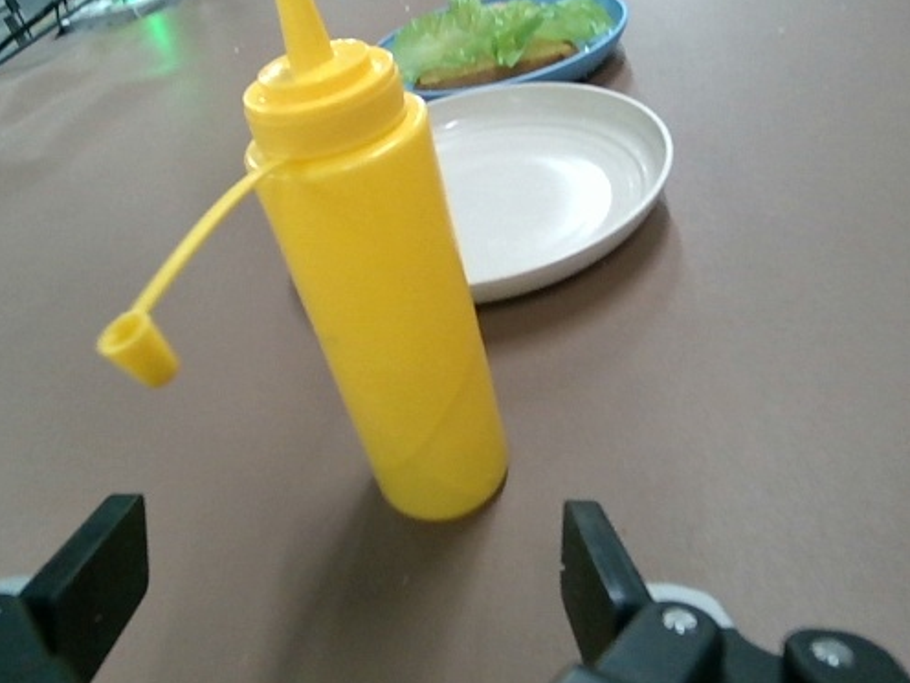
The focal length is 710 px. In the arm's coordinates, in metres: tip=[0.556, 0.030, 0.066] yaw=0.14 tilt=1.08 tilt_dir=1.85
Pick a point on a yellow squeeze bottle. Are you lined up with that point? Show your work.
Yellow squeeze bottle: pixel (377, 318)
Spot straight below the gripper: (433, 647)
Error right in the image ≈ 0.010 m, after correcting for the viewing angle (in raw pixels, the point is left of the landing spot)
Error up in the image ≈ 0.041 m
Image right, in the arm's axes = (cos(yaw), sin(yaw)) = (cos(0.14), sin(0.14)) = (0.990, 0.140)
Image up, in the arm's axes = (-sin(yaw), cos(yaw)) = (-0.140, 0.990)
Move = error right × image right + error up × image up = 0.010 × (0.990, 0.140) + 0.041 × (-0.140, 0.990) = (0.004, 0.042) m
Target = tip + move = (0.556, 0.030) + (0.004, 0.042) = (0.560, 0.072) m
Distance to move = √(0.004² + 0.042²) = 0.042 m
Lined up (within 0.02 m)? 0.042 ≥ 0.02, so no
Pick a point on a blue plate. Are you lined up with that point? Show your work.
Blue plate: pixel (604, 46)
Spot straight below the gripper: (433, 647)
Error right in the image ≈ 0.136 m
Error up in the image ≈ 0.356 m
Image right, in the arm's axes = (cos(yaw), sin(yaw)) = (cos(0.14), sin(0.14)) = (0.990, 0.140)
Image up, in the arm's axes = (-sin(yaw), cos(yaw)) = (-0.140, 0.990)
Move = error right × image right + error up × image up = 0.136 × (0.990, 0.140) + 0.356 × (-0.140, 0.990) = (0.085, 0.371) m
Target = tip + move = (0.556, 0.030) + (0.085, 0.371) = (0.641, 0.401) m
Distance to move = √(0.085² + 0.371²) = 0.381 m
Lined up (within 0.02 m)? 0.381 ≥ 0.02, so no
